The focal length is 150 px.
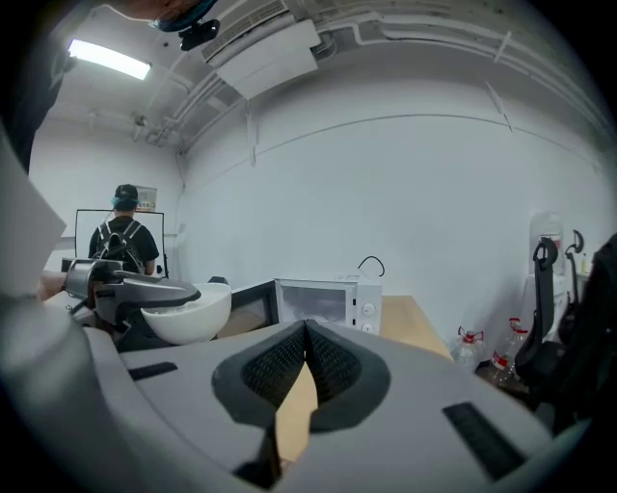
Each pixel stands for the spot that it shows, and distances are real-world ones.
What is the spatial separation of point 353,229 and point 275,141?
1096mm

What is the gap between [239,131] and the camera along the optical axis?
1355 millimetres

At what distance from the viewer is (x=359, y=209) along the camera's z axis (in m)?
0.94

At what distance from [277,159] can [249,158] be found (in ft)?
1.21

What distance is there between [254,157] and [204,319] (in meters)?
1.58

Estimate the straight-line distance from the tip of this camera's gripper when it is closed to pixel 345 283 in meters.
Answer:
0.39

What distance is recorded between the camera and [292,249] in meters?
1.14

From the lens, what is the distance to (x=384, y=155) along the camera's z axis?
85.0cm

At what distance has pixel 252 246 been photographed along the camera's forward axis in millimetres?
1302

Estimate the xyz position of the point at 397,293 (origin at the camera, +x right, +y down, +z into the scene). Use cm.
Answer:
(59.8, 31.5, 86.8)

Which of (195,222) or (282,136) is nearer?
(282,136)

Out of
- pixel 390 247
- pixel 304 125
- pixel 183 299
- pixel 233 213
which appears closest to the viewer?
pixel 183 299

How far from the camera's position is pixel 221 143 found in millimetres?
1480

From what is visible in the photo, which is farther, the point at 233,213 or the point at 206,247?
the point at 206,247

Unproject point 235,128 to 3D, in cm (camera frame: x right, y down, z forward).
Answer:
(-89.6, -145.1, 138.4)

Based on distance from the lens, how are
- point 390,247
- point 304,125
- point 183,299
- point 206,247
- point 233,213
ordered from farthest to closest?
point 206,247
point 233,213
point 304,125
point 390,247
point 183,299

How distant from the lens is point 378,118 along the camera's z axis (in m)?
0.83

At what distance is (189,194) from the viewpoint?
5.816 feet

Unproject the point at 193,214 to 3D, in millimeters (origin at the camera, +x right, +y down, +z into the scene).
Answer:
(-1632, -458, 1718)

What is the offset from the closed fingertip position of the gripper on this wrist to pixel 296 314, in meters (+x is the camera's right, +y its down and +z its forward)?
(-0.049, 0.254, 0.515)

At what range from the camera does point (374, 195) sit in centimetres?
89.8

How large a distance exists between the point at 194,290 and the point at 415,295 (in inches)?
43.98

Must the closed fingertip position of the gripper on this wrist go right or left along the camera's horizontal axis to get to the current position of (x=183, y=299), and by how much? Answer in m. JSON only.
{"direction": "left", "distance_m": 0.107}

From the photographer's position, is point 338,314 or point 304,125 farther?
point 304,125

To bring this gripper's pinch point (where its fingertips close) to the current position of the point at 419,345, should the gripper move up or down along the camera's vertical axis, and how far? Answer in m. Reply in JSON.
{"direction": "down", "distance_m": 0.296}

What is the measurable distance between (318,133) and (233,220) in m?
1.14

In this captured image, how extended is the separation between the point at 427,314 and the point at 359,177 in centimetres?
106.7
